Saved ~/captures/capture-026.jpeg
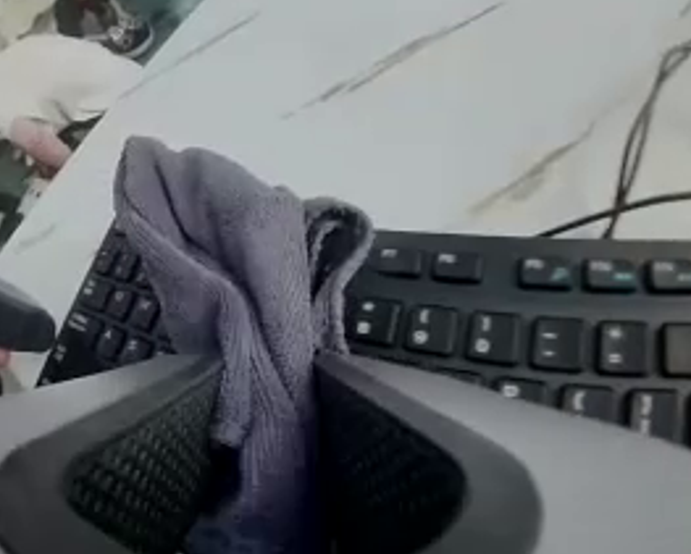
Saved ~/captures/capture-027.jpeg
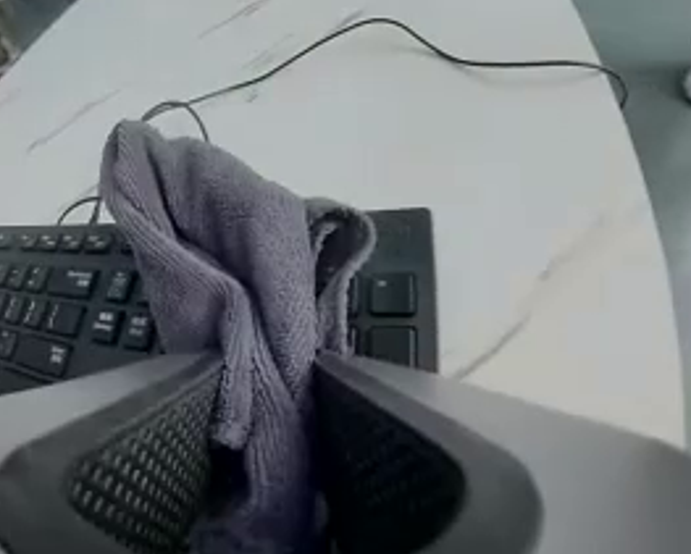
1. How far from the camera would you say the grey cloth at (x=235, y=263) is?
10.7cm
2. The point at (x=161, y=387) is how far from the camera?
8.7cm
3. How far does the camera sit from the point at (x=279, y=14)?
28.4cm
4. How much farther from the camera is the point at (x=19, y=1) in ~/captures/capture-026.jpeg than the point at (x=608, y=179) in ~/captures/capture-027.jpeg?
172.4cm
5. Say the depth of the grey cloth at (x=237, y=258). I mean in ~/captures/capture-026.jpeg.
10.5cm
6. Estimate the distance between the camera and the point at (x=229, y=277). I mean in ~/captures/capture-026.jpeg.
10.6cm
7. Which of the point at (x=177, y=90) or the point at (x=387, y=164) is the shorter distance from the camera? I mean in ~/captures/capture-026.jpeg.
the point at (x=387, y=164)
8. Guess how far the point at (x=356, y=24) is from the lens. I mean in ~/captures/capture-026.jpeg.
25.3cm
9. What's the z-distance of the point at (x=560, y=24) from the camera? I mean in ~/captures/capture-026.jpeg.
19.1cm
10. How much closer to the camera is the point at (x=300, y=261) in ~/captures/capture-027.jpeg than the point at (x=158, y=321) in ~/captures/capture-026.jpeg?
6.2cm
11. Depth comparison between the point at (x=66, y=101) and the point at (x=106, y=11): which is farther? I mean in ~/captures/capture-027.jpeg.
the point at (x=106, y=11)
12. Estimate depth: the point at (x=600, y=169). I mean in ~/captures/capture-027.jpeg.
16.9cm
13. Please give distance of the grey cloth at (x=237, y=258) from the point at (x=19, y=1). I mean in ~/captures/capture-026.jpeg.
365.0cm
